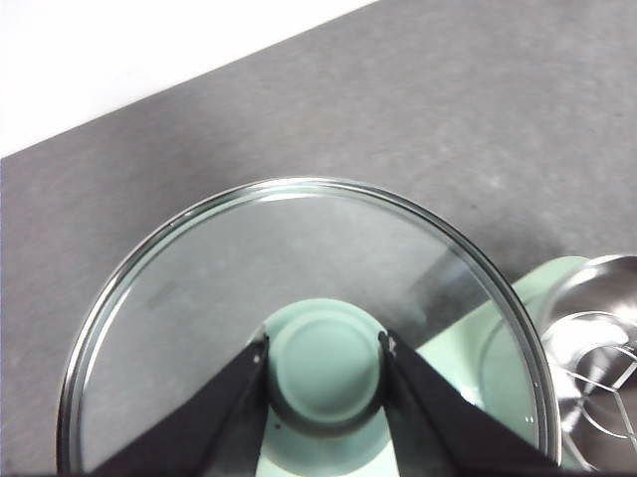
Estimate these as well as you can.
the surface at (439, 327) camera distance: 39 centimetres
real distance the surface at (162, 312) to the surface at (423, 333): 22 centimetres
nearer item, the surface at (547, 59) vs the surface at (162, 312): The surface at (162, 312)
